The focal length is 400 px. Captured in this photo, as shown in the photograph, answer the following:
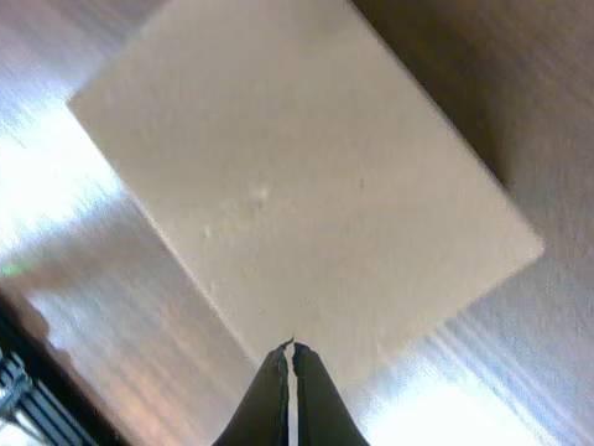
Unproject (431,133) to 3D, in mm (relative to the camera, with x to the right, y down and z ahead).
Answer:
(58, -39, 172)

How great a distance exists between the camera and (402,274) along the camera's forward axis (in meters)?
0.185

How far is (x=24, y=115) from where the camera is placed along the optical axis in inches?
15.21

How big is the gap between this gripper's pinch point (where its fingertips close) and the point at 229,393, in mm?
299

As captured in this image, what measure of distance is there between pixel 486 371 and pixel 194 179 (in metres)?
0.238

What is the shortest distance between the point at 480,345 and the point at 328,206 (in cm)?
17.2

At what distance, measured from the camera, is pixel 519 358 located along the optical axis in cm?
27.4

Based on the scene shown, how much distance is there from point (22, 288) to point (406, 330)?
1.400 feet

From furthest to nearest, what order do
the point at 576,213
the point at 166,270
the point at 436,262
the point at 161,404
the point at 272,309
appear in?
the point at 161,404 → the point at 166,270 → the point at 576,213 → the point at 272,309 → the point at 436,262

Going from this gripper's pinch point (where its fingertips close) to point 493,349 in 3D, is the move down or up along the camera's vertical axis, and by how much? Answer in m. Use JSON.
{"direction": "down", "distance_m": 0.054}

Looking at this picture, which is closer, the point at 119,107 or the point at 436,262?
the point at 436,262

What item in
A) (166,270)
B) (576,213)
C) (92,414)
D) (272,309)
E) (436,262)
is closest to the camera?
(436,262)

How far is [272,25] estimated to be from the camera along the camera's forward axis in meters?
0.188

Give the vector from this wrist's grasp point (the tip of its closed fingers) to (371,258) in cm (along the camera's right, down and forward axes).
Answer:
(3.6, -1.8, 9.4)

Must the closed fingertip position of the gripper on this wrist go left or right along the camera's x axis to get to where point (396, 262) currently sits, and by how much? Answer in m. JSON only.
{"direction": "right", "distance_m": 0.047}

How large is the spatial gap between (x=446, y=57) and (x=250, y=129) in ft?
0.479

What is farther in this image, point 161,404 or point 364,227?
point 161,404

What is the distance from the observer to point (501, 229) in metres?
0.169

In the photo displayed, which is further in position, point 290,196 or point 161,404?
point 161,404

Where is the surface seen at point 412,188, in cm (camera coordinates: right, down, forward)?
(5.1, -1.5, 17.9)

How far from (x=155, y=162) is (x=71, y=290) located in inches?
10.70

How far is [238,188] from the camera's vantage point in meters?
0.202

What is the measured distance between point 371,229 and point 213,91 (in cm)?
10.4

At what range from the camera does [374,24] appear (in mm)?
267

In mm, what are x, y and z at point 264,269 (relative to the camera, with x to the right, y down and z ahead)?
(-17, 23, 204)

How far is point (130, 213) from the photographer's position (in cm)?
36.4

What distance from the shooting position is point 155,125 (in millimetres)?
207
